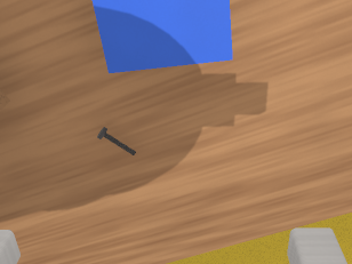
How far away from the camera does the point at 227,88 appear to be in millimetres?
197

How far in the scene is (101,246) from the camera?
25.7 centimetres

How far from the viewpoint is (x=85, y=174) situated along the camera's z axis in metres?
0.227

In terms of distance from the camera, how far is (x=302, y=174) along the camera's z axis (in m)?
0.224

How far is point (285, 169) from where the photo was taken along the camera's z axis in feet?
0.730

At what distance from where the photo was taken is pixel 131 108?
20.4 cm
